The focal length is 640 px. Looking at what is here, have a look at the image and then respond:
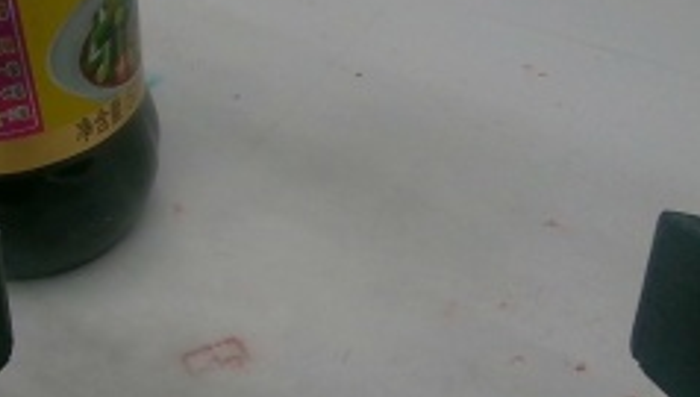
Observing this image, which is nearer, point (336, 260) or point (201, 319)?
point (201, 319)

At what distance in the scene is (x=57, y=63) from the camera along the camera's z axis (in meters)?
0.107

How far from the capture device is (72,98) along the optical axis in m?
0.113

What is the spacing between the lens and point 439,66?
23.9cm

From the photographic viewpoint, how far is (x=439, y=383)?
5.49 inches

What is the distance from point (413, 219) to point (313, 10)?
4.63 inches

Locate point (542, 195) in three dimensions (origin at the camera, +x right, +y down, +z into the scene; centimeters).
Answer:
(5.5, -0.1, 19.4)

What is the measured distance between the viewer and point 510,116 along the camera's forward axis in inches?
8.73

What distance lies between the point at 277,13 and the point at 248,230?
4.74 inches

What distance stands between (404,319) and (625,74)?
0.517 ft

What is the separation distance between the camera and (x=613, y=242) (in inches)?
7.23

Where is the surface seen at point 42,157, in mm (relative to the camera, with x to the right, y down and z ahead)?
(-59, -8, 115)

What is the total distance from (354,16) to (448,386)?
0.539ft

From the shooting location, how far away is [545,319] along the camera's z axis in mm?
159

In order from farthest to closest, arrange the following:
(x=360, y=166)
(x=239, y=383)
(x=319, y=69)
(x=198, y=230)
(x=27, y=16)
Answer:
(x=319, y=69), (x=360, y=166), (x=198, y=230), (x=239, y=383), (x=27, y=16)

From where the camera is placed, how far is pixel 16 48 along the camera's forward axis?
0.329 ft

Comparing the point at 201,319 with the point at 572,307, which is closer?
the point at 201,319

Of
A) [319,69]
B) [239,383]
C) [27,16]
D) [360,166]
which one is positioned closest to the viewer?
[27,16]

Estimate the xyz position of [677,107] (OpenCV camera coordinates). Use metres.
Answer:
(0.115, -0.032, 0.244)

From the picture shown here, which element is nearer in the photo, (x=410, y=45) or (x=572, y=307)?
(x=572, y=307)

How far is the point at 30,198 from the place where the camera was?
11.8 cm

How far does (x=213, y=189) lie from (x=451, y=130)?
0.082 meters

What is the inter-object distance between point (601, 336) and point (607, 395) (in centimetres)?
1.6
